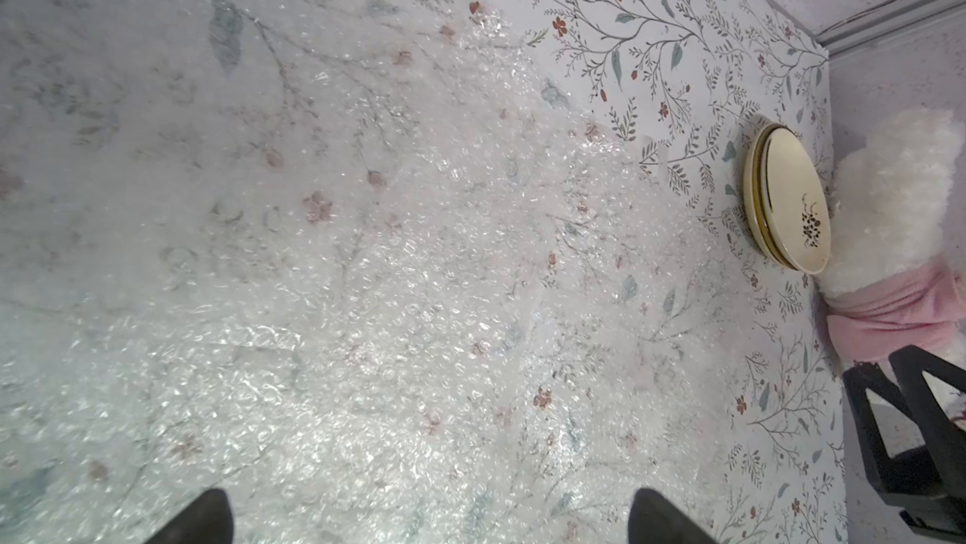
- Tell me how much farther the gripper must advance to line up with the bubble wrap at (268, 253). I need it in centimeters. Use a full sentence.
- Depth-wise, along the approach, the bubble wrap at (268, 253) lies in front of the fingers by 12.7 centimetres.
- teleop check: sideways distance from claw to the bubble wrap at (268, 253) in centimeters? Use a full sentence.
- To line the gripper up with the bubble wrap at (268, 253), it needs to move 8.3 centimetres left.
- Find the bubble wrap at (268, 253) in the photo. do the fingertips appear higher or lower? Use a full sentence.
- In the photo, the fingertips appear lower than the bubble wrap at (268, 253).
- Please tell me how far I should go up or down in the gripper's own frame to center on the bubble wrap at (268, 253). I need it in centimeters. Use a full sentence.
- In the gripper's frame, the bubble wrap at (268, 253)'s up/down displacement from the approach line is 0.3 centimetres up.
